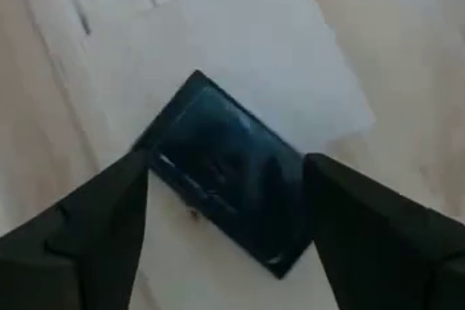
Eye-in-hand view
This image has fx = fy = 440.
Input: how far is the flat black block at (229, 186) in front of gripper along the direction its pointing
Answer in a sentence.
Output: The gripper's remaining advance to be level with the flat black block at (229, 186) is 20 millimeters.
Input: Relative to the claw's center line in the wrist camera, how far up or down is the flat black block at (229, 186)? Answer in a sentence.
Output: In the tool frame, the up-or-down offset from the tool line to the flat black block at (229, 186) is 17 millimeters down.
